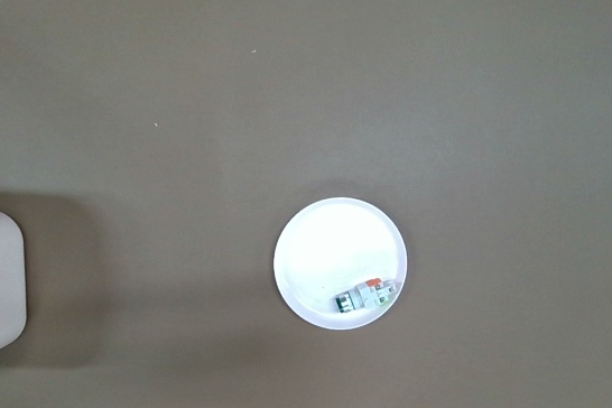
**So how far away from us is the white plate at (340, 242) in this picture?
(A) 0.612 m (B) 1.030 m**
(A) 0.612 m

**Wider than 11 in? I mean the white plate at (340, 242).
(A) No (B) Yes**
(A) No

